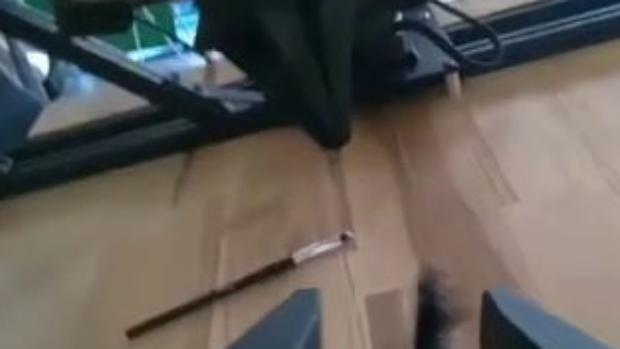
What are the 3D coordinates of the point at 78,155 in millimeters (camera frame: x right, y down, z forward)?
(-196, -15, 559)

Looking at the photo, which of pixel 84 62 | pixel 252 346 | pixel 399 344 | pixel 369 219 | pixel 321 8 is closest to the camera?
pixel 252 346

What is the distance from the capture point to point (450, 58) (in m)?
0.511

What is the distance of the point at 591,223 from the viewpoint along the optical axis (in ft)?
1.125

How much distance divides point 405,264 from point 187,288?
5.31 inches

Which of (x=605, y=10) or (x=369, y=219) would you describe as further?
(x=605, y=10)

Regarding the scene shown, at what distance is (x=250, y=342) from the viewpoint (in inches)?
3.25

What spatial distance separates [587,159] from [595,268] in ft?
0.326

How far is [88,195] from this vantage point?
53.2 centimetres

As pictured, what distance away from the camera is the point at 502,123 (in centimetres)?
45.0

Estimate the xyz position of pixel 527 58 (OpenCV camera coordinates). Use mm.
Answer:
(178, -94, 516)

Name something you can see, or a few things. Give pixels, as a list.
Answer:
- brush (434,332)

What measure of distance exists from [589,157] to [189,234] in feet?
0.876

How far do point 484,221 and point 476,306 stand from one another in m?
0.069

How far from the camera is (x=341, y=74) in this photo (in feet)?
0.862

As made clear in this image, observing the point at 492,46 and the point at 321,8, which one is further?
the point at 492,46

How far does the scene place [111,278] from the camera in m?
0.425

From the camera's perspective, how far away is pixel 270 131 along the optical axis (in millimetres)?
539
